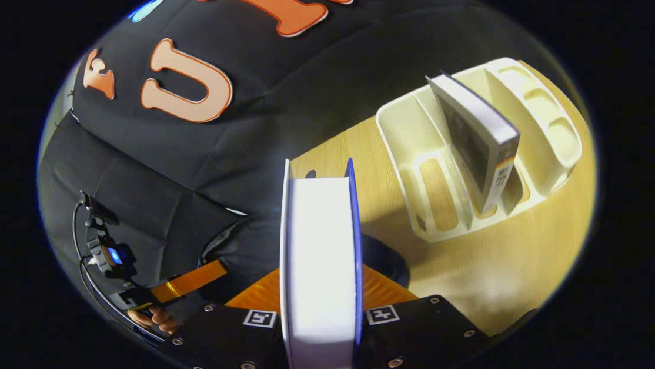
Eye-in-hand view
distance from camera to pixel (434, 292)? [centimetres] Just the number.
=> 26.2
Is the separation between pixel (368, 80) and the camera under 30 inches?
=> Yes.
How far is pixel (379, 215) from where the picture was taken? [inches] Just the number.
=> 17.0
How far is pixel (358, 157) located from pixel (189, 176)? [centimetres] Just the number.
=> 67.7
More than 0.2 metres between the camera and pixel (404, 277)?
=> Yes.
